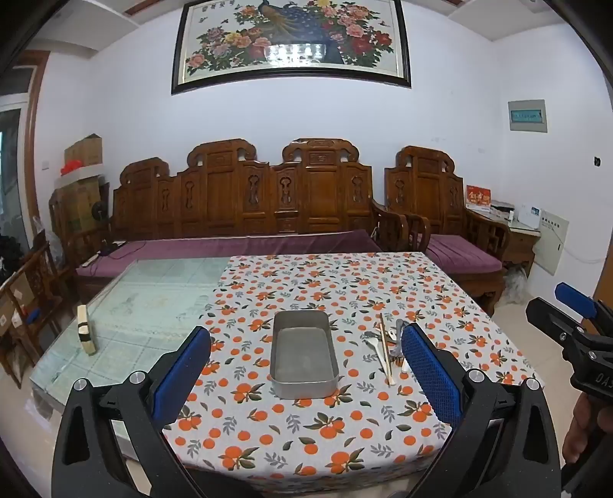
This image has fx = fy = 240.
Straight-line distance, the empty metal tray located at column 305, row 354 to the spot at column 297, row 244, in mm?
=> I get 956 millimeters.
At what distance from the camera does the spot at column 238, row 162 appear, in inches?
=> The depth is 58.7 inches.
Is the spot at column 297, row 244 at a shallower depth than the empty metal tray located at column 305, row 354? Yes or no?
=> no
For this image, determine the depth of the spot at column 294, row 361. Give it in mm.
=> Around 464 millimeters.
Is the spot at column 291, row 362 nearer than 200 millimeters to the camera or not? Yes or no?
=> no
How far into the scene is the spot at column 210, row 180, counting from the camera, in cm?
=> About 150.9 centimeters.
